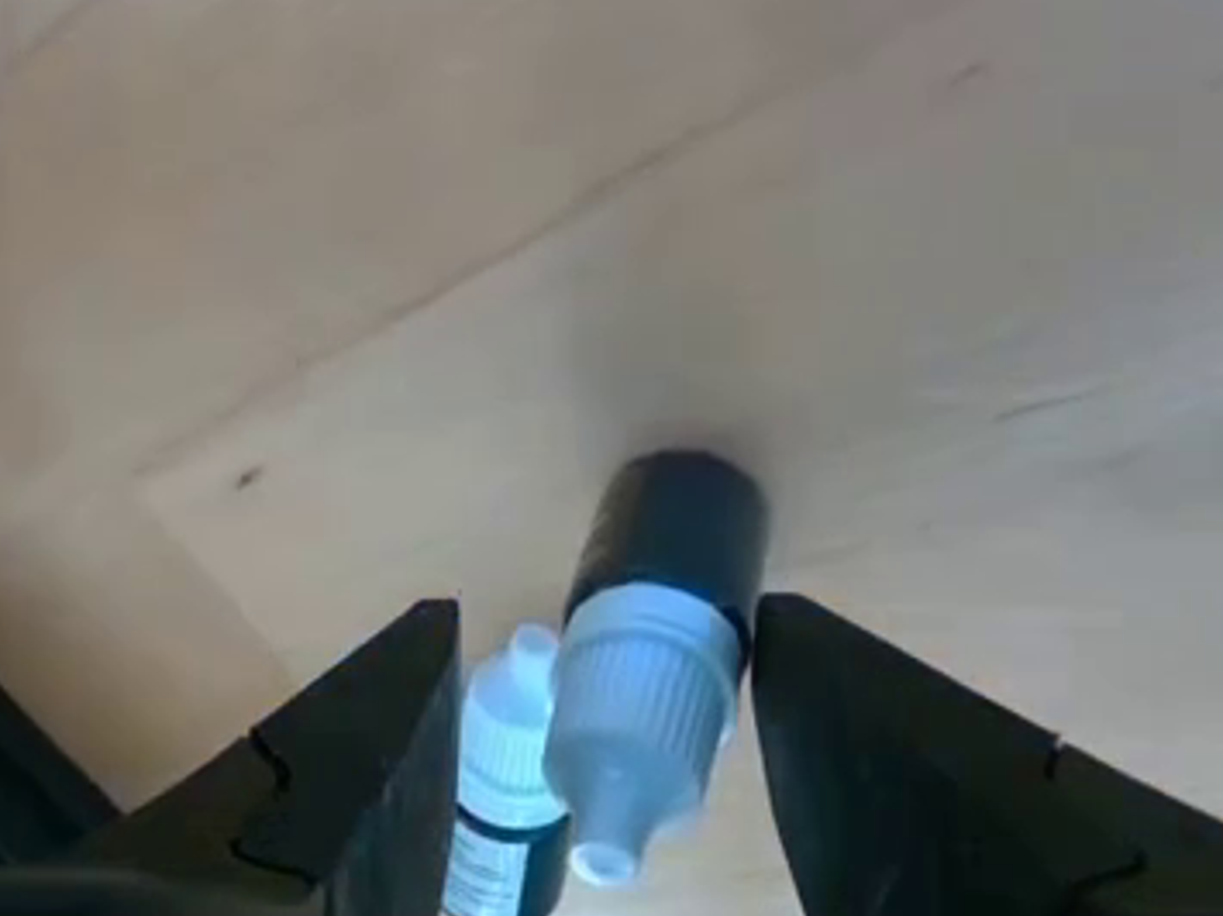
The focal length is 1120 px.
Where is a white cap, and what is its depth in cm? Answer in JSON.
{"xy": [649, 649], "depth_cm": 10.5}
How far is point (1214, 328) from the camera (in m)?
0.11
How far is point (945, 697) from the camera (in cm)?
8.0
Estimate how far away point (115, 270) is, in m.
0.14
